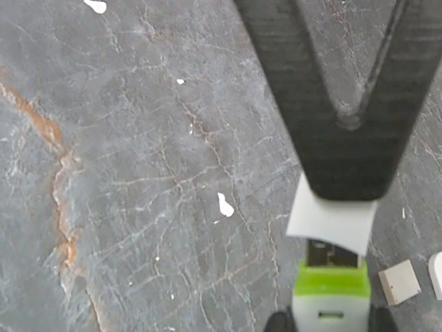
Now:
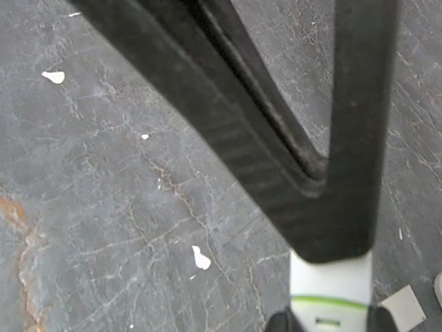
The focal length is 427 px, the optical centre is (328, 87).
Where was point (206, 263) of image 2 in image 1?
[230, 211]
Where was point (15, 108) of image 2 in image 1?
[56, 29]
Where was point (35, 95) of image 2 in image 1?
[76, 20]
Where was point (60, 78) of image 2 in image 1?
[101, 8]
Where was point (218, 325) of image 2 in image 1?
[236, 270]
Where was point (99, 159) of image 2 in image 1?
[135, 95]
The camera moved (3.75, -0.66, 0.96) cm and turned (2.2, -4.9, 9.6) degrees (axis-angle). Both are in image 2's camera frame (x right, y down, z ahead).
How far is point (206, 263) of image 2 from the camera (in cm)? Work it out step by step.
In image 1: (230, 211)
Lens distortion: small, but non-square pixels can throw off triangulation
Depth ≈ 20.0 cm
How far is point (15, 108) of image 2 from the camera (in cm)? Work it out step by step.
In image 1: (56, 29)
Lens distortion: small, but non-square pixels can throw off triangulation
Depth ≈ 21.0 cm
